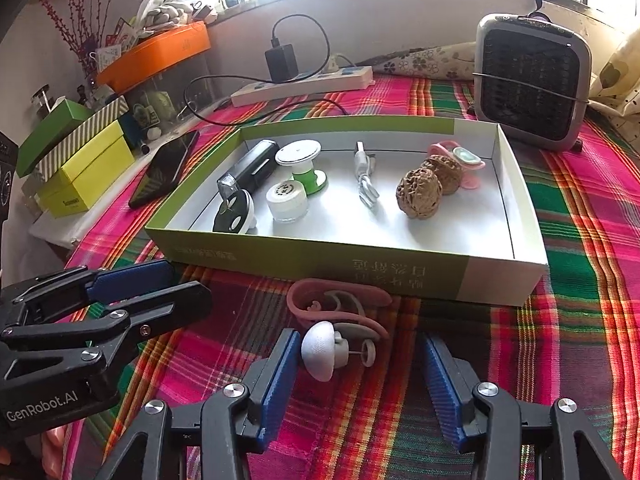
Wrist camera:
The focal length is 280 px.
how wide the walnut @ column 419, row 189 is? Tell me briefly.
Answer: Just about 2.8 cm.
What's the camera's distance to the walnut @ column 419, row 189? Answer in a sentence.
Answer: The camera is 15.8 cm from the walnut @ column 419, row 189.
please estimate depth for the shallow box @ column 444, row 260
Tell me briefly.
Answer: Depth: 11.5 cm.
